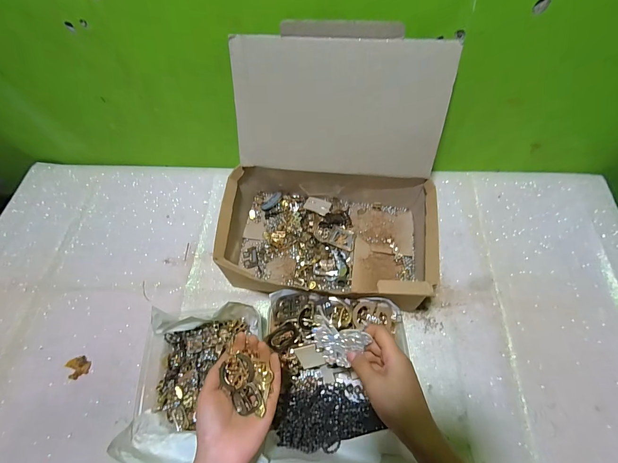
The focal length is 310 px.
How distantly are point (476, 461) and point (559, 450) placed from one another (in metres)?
0.110

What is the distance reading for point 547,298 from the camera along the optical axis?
49.6 centimetres

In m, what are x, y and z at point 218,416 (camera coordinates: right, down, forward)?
(-0.093, 0.192, 0.317)

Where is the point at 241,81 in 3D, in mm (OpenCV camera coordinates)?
(-101, -224, 457)

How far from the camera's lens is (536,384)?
442 millimetres

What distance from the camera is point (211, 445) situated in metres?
0.299

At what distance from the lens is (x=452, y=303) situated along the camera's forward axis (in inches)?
19.90

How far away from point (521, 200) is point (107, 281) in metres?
0.783

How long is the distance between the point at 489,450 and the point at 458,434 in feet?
0.133

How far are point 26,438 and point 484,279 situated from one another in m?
0.740

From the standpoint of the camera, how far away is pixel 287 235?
0.560 metres

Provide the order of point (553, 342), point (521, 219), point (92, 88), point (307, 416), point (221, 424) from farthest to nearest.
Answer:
1. point (521, 219)
2. point (92, 88)
3. point (553, 342)
4. point (307, 416)
5. point (221, 424)

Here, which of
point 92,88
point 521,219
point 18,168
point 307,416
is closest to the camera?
point 307,416

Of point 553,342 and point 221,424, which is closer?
point 221,424

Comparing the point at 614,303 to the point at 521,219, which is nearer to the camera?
the point at 614,303

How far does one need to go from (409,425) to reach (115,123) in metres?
0.668

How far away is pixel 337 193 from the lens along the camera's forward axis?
1.903 feet

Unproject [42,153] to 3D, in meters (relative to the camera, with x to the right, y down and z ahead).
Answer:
(-0.554, -0.161, 0.637)

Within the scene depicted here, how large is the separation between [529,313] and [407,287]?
235 mm

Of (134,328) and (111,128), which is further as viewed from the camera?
(111,128)

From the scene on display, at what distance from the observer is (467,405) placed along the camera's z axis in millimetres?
434

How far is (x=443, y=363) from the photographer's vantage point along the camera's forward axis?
1.514 ft

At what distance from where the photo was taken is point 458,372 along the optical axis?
45.4cm
